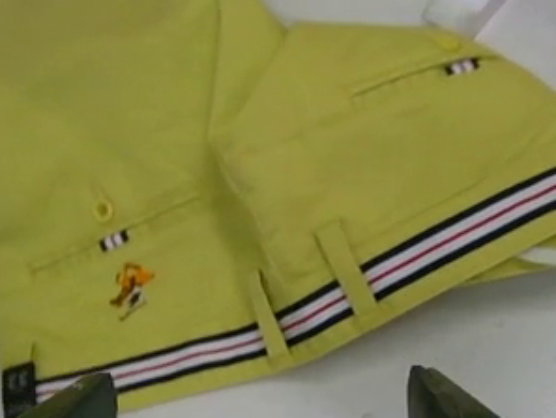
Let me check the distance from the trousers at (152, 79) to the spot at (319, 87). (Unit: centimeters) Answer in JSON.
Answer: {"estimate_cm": 10.1}
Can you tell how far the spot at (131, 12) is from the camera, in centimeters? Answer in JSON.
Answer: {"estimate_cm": 44.1}
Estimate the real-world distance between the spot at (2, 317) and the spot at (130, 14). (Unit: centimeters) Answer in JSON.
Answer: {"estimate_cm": 19.7}
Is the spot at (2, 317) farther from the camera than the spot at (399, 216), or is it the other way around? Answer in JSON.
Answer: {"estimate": "spot at (2, 317)"}
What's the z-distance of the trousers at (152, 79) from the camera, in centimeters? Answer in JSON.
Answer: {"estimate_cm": 42.0}
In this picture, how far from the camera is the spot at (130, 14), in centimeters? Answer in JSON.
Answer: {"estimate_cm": 44.0}
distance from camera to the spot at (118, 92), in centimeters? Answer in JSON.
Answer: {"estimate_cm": 42.7}
